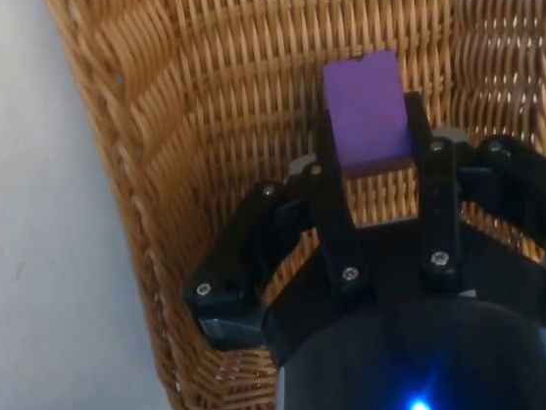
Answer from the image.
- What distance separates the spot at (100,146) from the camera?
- approximately 23.5 cm
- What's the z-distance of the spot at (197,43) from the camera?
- approximately 27.0 cm
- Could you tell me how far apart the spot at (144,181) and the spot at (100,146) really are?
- approximately 2.4 cm
